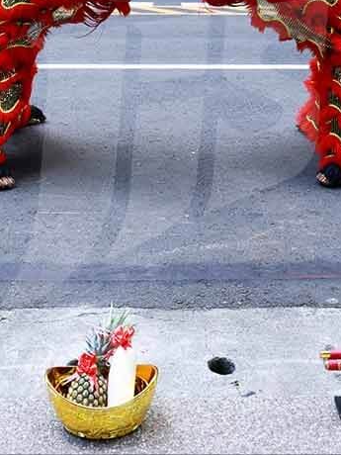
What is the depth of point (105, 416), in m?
2.699
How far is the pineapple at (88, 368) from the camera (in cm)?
275.2
